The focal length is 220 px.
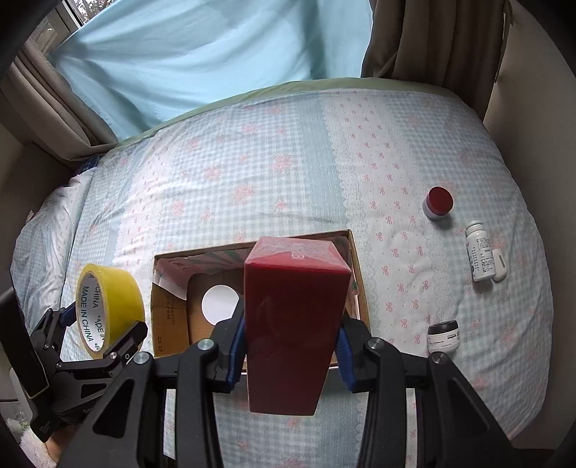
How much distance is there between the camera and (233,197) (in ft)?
1.474

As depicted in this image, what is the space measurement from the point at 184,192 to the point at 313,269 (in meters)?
0.501

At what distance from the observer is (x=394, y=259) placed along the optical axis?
350 millimetres

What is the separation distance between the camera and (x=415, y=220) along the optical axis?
1.182ft

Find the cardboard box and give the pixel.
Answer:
[354,266]

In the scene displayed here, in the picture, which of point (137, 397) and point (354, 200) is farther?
point (354, 200)

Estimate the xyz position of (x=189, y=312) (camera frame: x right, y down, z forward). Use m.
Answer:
(-0.190, 0.126, 0.379)

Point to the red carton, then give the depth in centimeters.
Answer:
(293,323), 8.8 centimeters

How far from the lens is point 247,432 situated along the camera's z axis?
0.287m

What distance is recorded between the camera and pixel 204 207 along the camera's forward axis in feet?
1.500

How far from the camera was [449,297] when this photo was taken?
0.305m

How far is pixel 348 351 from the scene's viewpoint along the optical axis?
7.5 centimetres

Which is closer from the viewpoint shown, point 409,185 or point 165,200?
point 409,185

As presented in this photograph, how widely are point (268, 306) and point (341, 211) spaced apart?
0.336 meters

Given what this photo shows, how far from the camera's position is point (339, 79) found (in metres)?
0.531

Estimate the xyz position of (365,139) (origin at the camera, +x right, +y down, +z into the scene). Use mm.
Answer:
(174, -241, 436)

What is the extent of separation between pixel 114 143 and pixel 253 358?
1.263 meters

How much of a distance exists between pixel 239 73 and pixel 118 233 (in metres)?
0.741

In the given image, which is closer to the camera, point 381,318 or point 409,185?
point 381,318
